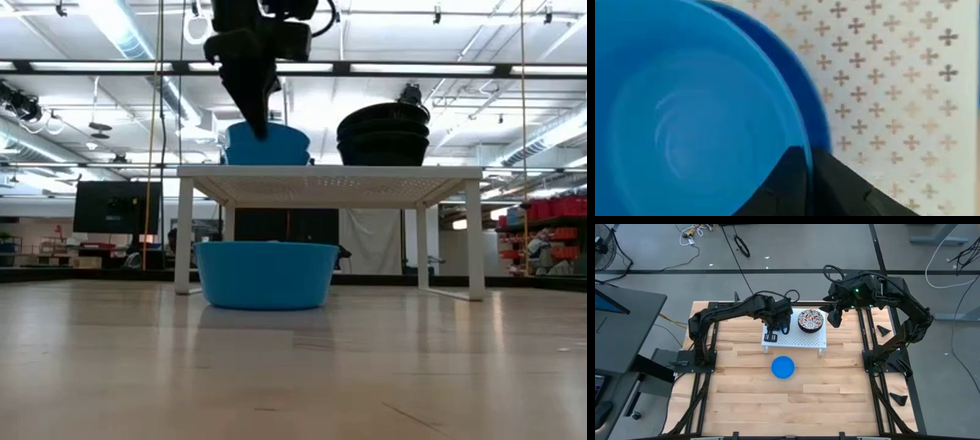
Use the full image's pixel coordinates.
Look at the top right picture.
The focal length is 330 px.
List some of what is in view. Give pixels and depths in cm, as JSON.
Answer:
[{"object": "blue bowl", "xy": [644, 125], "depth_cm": 15.0}]

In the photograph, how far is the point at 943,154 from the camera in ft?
0.516

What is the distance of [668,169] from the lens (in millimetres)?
152

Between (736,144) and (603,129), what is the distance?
0.201 feet

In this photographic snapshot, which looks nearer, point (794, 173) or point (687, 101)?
point (794, 173)

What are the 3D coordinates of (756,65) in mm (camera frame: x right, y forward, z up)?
(-12, 130, 17)

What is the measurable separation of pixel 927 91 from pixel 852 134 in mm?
40

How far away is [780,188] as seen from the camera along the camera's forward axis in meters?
0.075

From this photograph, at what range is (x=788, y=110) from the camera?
0.129 m

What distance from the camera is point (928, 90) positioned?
0.154 meters

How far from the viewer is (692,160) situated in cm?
15.0

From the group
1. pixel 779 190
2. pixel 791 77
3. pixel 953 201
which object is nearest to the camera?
pixel 779 190

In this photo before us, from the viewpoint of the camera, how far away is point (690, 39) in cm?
13.0

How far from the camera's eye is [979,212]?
0.956 ft

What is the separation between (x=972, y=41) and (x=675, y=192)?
15.1cm

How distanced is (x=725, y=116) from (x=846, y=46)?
6.6 centimetres

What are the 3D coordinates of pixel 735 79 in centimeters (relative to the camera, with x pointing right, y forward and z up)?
(-2.2, 13.9, 1.2)
